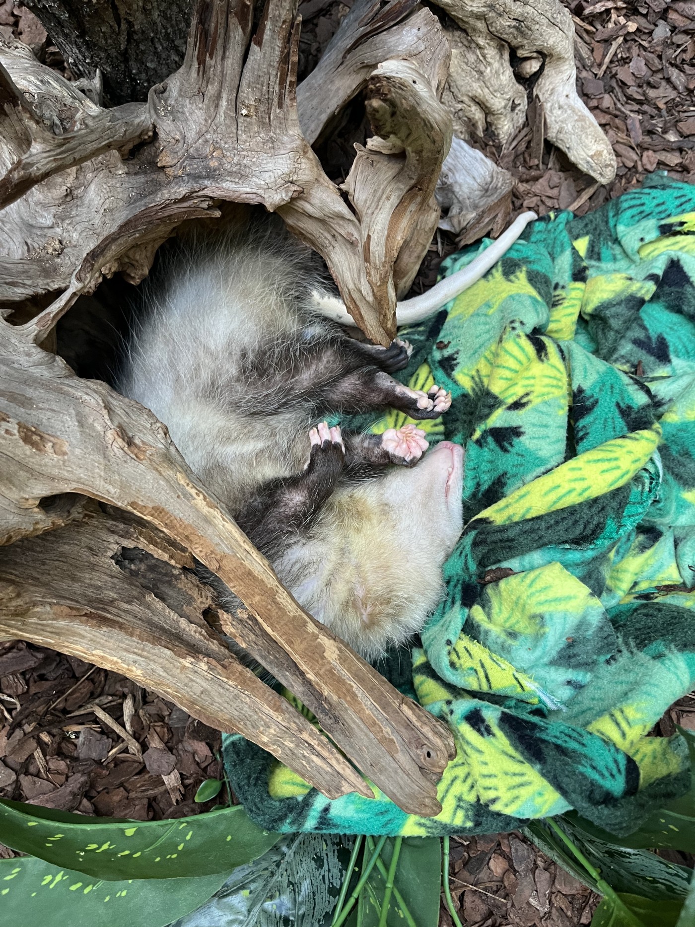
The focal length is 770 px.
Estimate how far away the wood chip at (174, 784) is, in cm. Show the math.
Opposite edges: (169, 773), (180, 801)
True size ≈ 1.9 cm
Apparent size = √((180 - 169)² + (801 - 773)²) = 30 px
Distance = focal length · true size / apparent size = 770 · 1.9 / 30 = 48.8 cm
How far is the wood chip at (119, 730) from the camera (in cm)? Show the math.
Opposite edges: (93, 704), (141, 757)
True size ≈ 4.6 cm
Apparent size = √((141 - 93)² + (757 - 704)²) = 72 px
Distance = focal length · true size / apparent size = 770 · 4.6 / 72 = 49.2 cm
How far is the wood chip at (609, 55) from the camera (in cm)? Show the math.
Opposite edges: (620, 36), (597, 77)
True size ≈ 3.6 cm
Apparent size = √((620 - 597)² + (77 - 36)²) = 47 px
Distance = focal length · true size / apparent size = 770 · 3.6 / 47 = 59.0 cm
